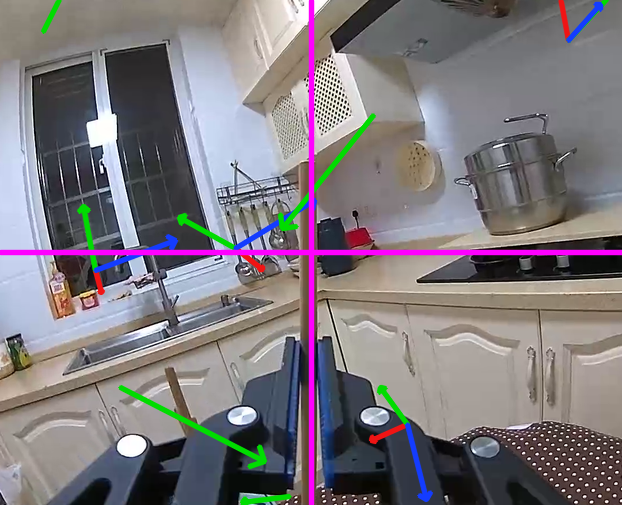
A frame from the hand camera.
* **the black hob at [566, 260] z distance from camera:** 60.9cm.
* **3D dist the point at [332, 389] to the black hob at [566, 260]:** 74.1cm.
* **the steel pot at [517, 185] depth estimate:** 78.1cm.
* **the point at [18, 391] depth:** 79.1cm.
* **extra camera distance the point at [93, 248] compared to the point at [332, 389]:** 140.3cm.
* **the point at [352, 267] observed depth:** 154.6cm.
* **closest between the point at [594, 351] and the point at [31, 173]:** The point at [594, 351].
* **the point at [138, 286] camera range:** 139.4cm.
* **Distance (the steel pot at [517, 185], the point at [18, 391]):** 158.8cm.
